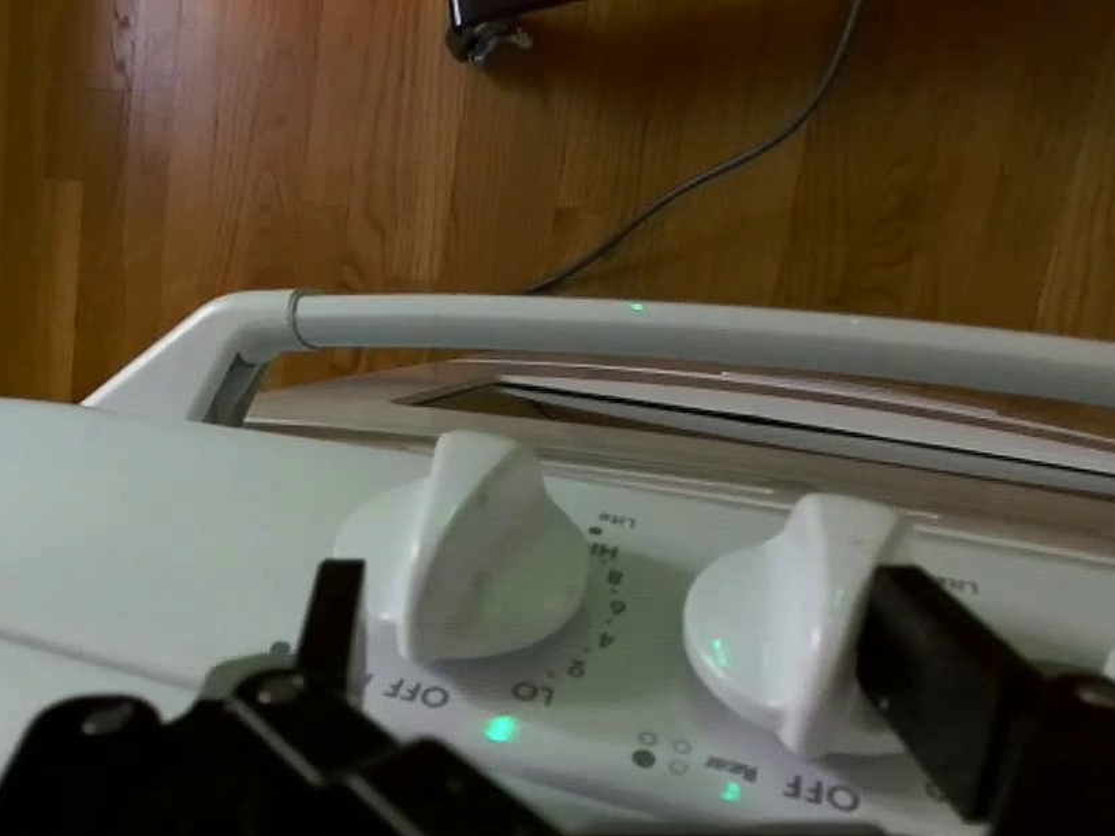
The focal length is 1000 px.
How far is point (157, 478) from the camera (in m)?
0.245
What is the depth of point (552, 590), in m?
0.192
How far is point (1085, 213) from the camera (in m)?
0.905
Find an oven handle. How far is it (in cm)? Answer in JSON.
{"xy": [190, 380], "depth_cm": 31.6}
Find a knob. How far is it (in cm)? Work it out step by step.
Location: (463, 537)
Endpoints: (417, 481), (515, 649)
Apparent span = sqrt((515 - 417)**2 + (649 - 481)**2) = 194 px
Physical span ~ 3.7 cm
Distance from the camera = focal length * physical span / apparent span = 1000 * 3.7 / 194 = 19.1 cm
